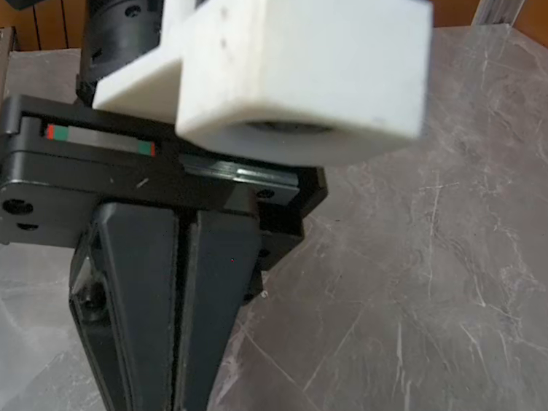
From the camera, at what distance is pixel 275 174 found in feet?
0.51

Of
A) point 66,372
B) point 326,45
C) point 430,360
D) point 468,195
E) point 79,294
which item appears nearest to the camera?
point 326,45

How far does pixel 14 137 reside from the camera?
4.53 inches

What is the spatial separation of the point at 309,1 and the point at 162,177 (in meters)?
0.07

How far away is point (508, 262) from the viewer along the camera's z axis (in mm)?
416

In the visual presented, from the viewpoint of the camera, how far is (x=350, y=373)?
1.034 feet

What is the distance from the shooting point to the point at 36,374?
10.66 inches

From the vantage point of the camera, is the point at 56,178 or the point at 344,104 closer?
the point at 344,104

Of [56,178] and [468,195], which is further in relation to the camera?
[468,195]

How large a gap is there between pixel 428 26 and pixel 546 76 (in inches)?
26.97

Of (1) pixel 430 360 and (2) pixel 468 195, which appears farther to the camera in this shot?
(2) pixel 468 195

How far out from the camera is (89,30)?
0.568ft

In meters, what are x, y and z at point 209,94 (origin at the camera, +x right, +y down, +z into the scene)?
(-0.011, -0.017, 0.078)

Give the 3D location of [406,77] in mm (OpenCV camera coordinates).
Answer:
(19, -18, 79)

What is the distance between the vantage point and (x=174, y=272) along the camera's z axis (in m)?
0.13

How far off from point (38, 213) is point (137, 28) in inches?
2.83

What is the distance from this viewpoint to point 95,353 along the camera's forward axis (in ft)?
0.48

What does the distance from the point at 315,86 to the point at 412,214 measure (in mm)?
381

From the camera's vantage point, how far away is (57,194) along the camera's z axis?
118 mm

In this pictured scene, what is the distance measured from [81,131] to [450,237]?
358 millimetres

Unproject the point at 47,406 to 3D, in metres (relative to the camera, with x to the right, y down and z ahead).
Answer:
(-0.130, 0.107, 0.259)

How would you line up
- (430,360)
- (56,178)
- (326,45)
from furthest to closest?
(430,360), (56,178), (326,45)

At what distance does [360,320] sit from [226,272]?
0.759 feet
